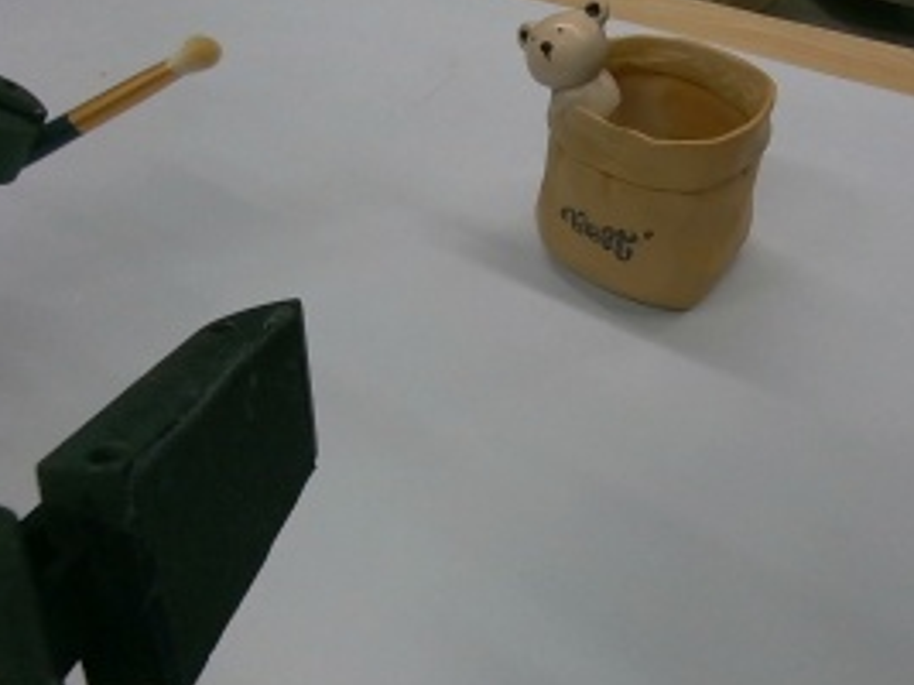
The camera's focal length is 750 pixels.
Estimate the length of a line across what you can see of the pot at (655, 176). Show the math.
Real span ≈ 9.6 cm
Opposite edges: (600, 284), (654, 37)
Span in pixels = sqrt((654 - 600)^2 + (284 - 37)^2) = 253 px
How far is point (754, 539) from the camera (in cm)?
21.9
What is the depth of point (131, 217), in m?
0.338
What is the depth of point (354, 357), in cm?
27.4
